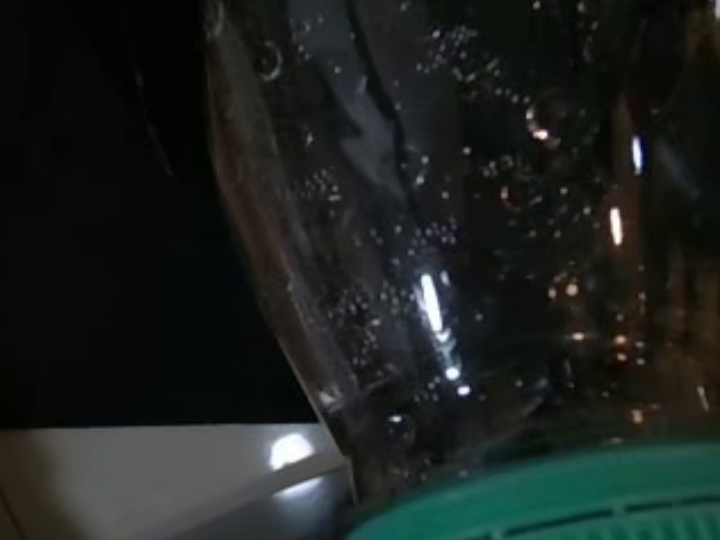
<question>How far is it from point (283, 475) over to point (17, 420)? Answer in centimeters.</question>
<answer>approx. 24.2 cm</answer>
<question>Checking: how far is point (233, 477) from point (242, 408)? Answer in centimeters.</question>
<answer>approx. 6.0 cm</answer>
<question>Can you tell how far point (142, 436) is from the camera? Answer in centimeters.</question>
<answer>approx. 74.4 cm</answer>
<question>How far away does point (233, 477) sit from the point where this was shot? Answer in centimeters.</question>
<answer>approx. 72.9 cm</answer>
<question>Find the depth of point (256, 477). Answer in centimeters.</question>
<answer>approx. 72.5 cm</answer>
